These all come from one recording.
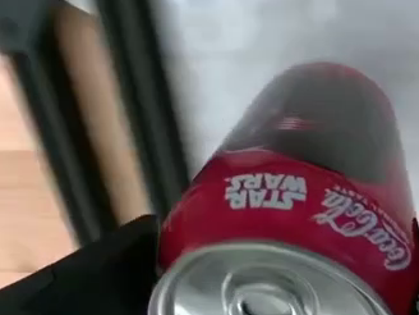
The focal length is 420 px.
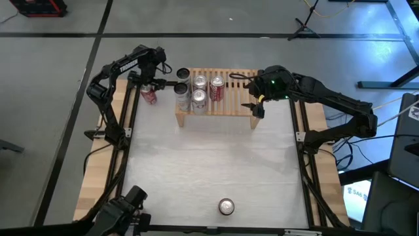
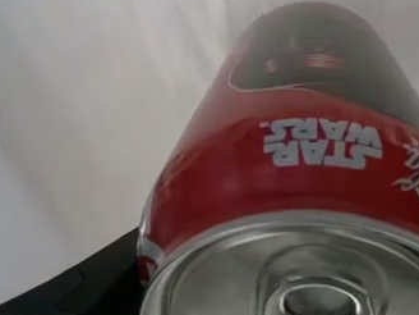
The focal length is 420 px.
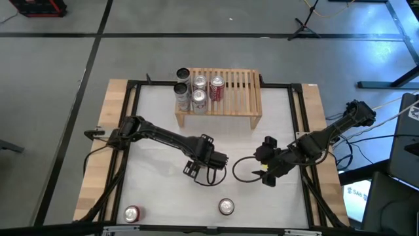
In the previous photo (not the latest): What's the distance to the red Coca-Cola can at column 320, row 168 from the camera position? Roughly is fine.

Approximately 2 inches.

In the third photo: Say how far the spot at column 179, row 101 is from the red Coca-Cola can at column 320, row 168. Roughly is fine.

Approximately 6 inches.

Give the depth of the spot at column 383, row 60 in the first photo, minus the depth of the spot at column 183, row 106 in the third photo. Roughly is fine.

-1 inch.

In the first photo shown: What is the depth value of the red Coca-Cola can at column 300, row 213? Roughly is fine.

Approximately 3 inches.

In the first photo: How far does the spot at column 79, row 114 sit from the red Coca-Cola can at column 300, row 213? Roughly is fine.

Approximately 7 inches.

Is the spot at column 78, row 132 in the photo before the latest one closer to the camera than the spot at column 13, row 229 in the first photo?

Yep.

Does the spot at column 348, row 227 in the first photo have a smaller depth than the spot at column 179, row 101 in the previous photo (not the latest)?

Yep.

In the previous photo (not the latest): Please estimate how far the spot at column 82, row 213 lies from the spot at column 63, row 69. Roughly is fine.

Approximately 3 inches.

